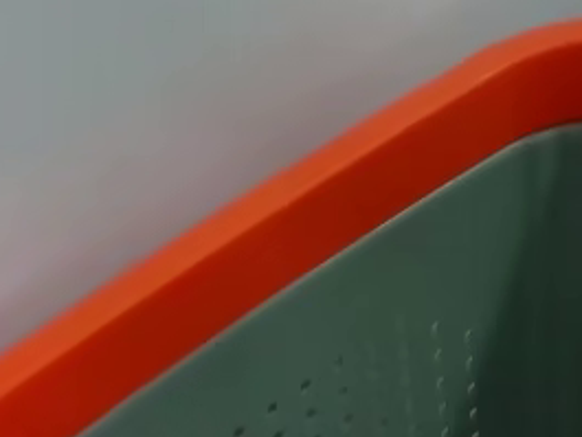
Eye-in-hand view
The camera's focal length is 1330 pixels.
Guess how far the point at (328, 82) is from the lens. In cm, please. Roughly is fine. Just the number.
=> 30
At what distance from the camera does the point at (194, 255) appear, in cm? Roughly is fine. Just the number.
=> 27
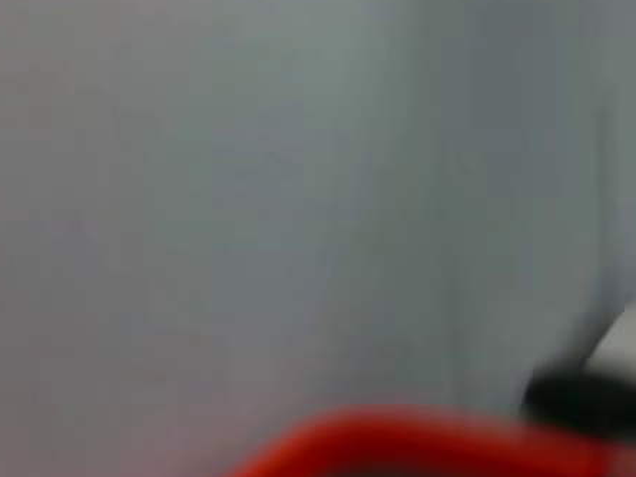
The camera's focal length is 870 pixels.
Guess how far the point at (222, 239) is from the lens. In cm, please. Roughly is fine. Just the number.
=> 36
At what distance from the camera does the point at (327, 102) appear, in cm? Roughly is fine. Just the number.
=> 41
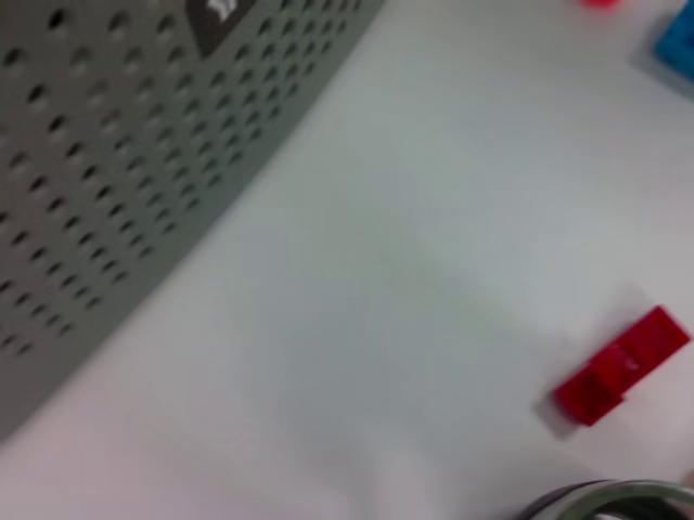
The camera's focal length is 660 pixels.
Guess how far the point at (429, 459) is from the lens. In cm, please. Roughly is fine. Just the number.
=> 22
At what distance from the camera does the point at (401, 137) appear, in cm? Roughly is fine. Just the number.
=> 26
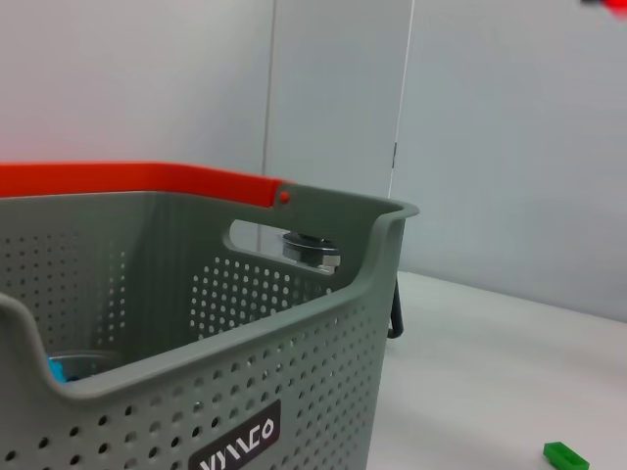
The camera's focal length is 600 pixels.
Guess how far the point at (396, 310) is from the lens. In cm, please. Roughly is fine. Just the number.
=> 61
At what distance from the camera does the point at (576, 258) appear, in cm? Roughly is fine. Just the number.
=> 85
